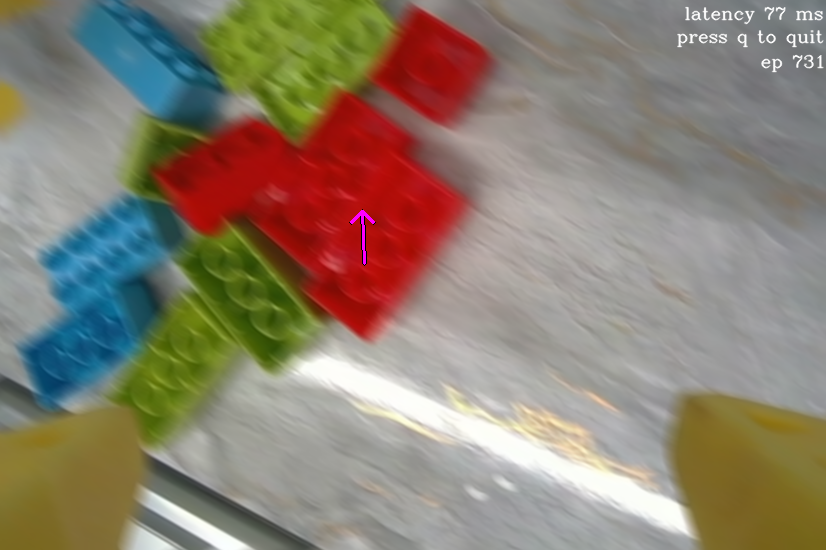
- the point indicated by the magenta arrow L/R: left
